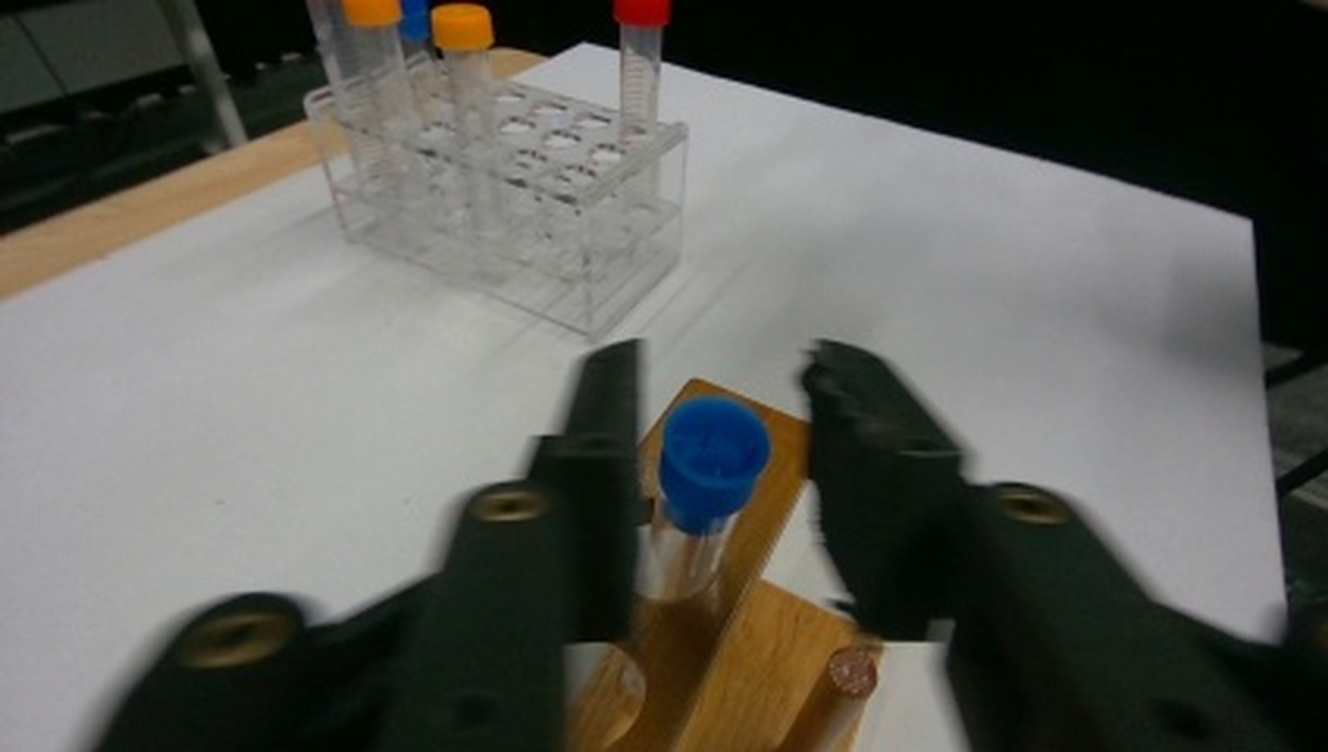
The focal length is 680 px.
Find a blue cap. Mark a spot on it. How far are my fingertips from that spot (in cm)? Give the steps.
Where the fingertips would meet: pixel (726, 416), depth ≈ 11.2 cm
Blue cap: pixel (715, 443), depth ≈ 8.9 cm
Ahead = object depth − fingertip depth = 8.9 − 11.2 = -2.3 cm
Right of the fingertips ≈ -0.4 cm
Down from the fingertips ≈ 0.2 cm
Distance = √(ahead² + right² + down²) = √((-2.3)² + (-0.4)² + 0.2²) = 2.3 cm
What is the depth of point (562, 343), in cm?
30.1
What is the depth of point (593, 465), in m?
0.076
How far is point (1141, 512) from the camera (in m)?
0.248
